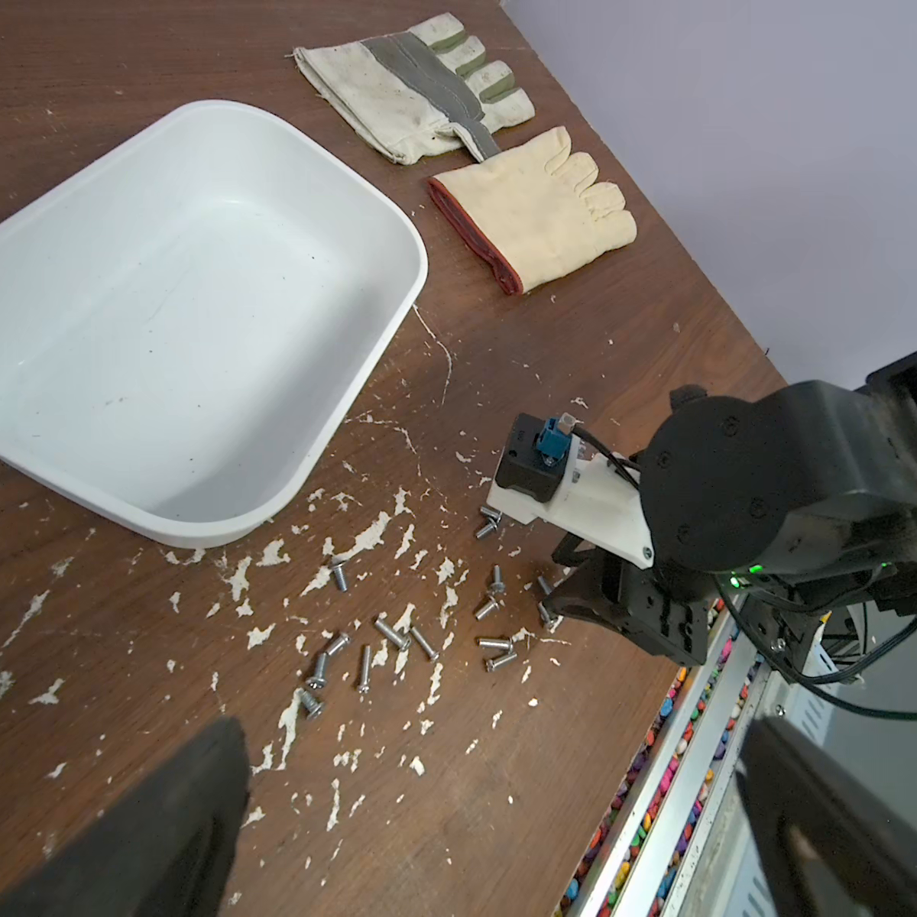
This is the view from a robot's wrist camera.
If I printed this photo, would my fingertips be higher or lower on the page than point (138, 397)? The fingertips are lower in the photo.
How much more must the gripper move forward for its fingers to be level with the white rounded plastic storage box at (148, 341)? 22.6 cm.
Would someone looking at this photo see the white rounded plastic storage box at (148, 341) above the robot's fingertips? Yes.
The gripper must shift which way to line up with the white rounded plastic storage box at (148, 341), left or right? It's left for the white rounded plastic storage box at (148, 341).
